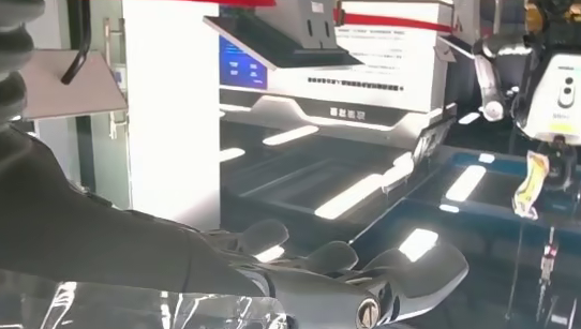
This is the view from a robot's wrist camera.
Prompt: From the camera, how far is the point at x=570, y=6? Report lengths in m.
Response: 1.72 m.

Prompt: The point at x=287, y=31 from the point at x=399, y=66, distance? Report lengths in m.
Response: 4.85 m.

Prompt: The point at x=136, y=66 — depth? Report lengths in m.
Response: 3.06 m.

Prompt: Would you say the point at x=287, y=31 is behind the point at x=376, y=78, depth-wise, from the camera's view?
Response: No.

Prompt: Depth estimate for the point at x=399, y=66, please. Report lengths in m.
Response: 5.88 m.

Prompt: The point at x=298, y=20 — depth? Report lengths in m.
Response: 1.30 m.

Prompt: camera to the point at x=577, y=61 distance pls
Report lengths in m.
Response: 1.67 m.

